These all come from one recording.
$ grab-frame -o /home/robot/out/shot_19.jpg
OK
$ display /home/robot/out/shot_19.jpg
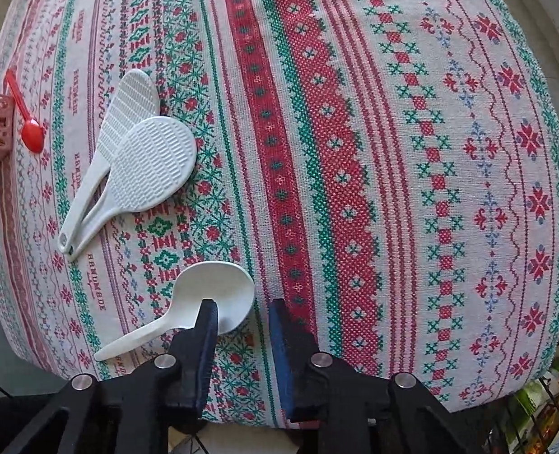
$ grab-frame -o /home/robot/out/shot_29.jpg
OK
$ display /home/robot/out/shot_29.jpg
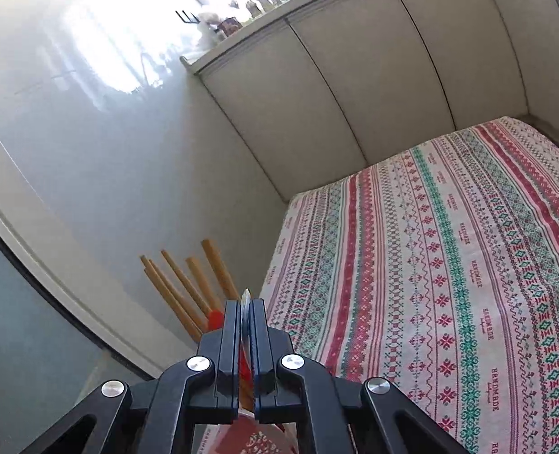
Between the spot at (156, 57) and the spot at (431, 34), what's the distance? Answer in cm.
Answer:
about 93.6 cm
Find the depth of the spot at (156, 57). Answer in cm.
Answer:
about 73.1 cm
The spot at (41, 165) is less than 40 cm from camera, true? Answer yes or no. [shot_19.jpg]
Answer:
yes
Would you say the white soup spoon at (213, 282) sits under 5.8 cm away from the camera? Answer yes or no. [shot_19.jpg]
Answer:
no
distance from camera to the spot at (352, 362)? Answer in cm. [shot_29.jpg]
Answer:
about 26.5 cm
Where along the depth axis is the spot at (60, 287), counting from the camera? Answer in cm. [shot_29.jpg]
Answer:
about 23.8 cm
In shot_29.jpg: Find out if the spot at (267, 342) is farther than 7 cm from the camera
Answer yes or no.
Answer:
yes
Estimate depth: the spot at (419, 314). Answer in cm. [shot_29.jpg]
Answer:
about 27.3 cm
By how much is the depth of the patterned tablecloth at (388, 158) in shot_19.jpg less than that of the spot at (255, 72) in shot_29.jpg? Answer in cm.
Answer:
77.0 cm
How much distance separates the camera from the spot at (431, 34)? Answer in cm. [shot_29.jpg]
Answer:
about 66.6 cm
